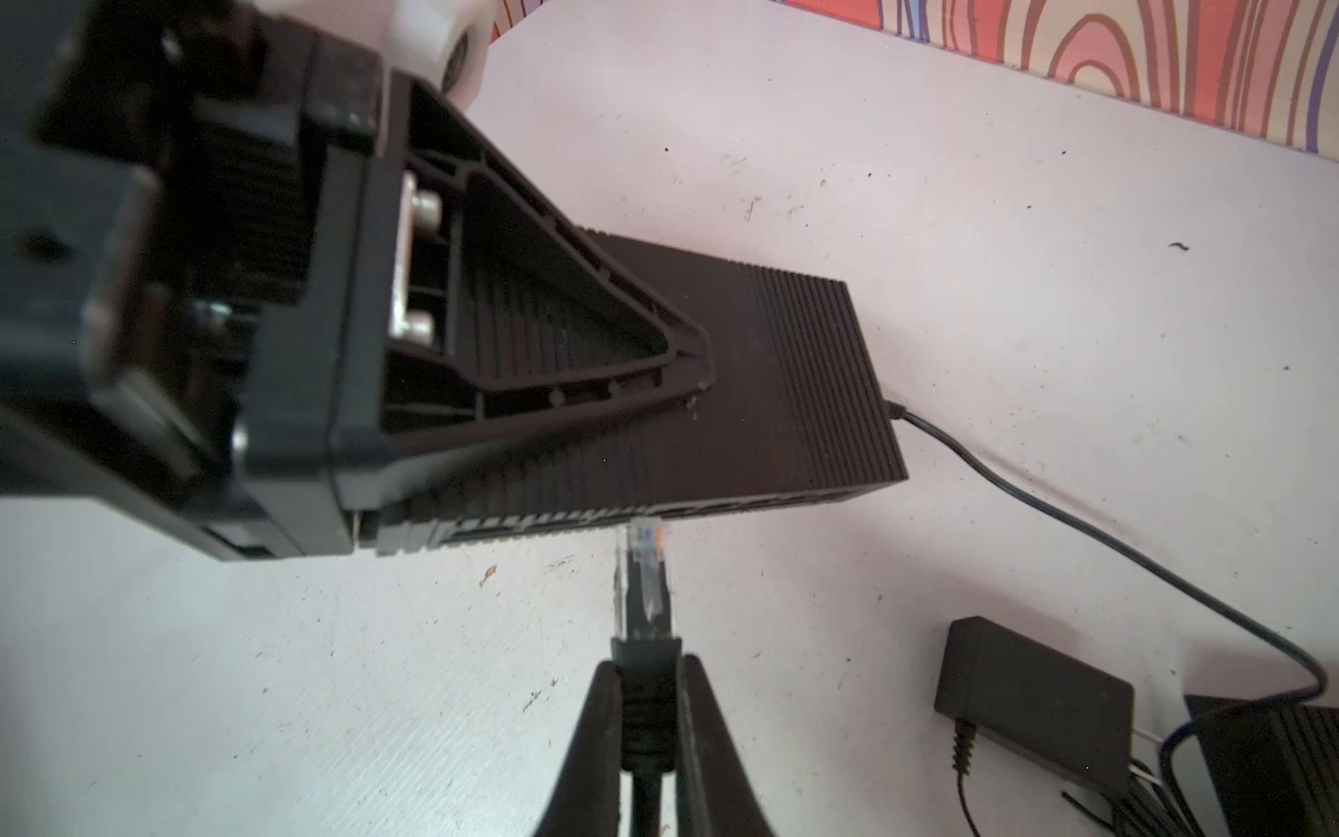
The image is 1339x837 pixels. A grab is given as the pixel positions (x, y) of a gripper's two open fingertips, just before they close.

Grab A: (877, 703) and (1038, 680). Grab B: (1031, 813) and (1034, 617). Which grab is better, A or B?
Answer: B

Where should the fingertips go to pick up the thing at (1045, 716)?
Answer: [[995, 605], [1020, 804]]

